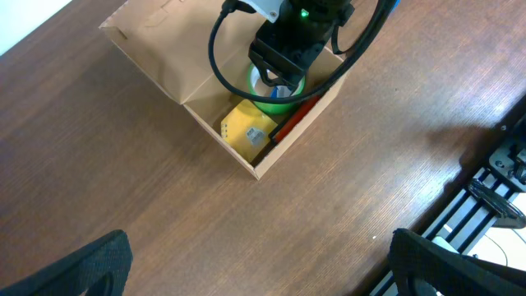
1. How far must I push the gripper forward so the fingertips line up with the box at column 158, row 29?
13.6 inches
2. Aligning with the box. Lateral correction? Vertical correction?
left 5.9 inches, up 2.3 inches
